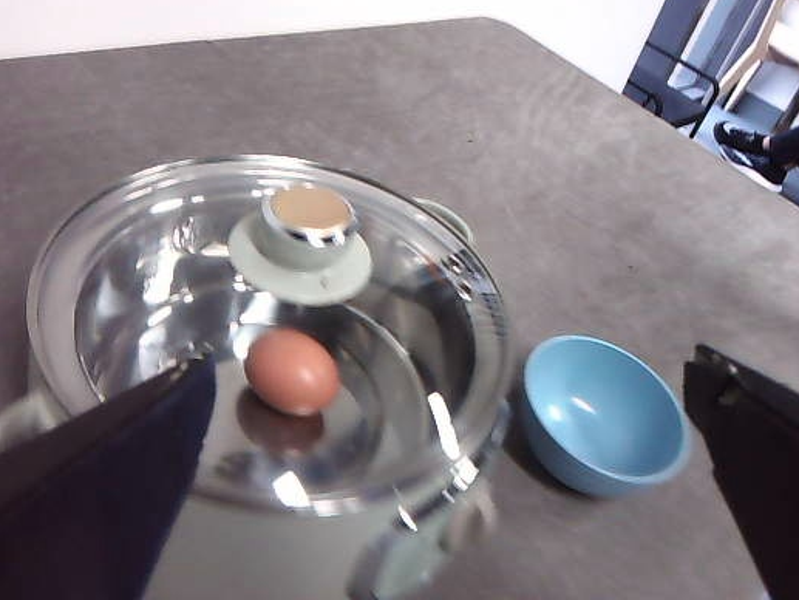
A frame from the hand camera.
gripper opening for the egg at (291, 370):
6 centimetres.
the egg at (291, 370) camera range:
40 centimetres.
